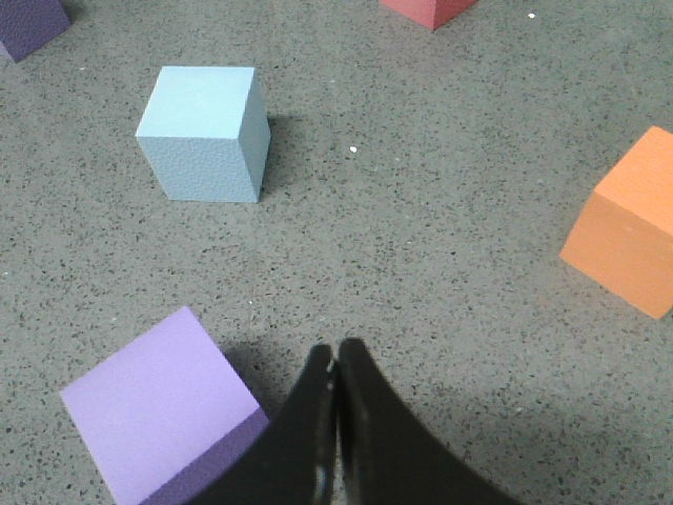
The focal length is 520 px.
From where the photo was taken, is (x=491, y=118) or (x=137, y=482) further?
(x=491, y=118)

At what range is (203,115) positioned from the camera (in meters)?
0.30

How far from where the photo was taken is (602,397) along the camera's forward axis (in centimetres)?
25.8

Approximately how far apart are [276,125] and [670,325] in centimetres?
27.6

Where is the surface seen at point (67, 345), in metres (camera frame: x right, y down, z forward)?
(-0.149, 0.059, 0.292)

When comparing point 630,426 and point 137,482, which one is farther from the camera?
point 630,426

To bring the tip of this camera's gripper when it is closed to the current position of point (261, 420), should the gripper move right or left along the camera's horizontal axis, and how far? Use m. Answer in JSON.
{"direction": "left", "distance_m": 0.033}

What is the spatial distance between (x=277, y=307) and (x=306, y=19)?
275mm

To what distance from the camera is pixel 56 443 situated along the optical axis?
26.3cm

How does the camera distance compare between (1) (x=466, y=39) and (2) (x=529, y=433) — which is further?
(1) (x=466, y=39)

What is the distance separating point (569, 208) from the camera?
0.32 metres

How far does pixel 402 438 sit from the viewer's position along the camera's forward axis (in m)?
0.08

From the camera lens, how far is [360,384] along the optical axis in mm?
92

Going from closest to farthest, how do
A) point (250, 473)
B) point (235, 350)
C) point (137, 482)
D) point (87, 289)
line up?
point (250, 473) < point (137, 482) < point (235, 350) < point (87, 289)

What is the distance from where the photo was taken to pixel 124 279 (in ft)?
1.03

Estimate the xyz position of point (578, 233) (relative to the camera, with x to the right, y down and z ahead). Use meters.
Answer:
(0.131, -0.004, 0.279)

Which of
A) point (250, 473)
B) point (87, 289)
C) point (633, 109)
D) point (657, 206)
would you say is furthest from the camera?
point (633, 109)

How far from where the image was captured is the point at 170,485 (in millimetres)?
197

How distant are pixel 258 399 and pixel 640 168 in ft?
0.73

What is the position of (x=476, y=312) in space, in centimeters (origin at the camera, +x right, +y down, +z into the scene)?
(7.9, 4.0, 28.7)

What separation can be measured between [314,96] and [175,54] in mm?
131

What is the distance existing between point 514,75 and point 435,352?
0.23 meters

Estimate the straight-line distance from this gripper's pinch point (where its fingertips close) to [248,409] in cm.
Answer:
10.2

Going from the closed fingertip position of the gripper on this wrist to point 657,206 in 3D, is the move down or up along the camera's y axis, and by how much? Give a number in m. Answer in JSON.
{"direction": "up", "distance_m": 0.048}

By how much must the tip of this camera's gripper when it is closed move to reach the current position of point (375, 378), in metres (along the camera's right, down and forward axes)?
(0.005, -0.007, -0.021)

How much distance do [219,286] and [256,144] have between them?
0.09 m

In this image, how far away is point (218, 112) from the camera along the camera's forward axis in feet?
1.00
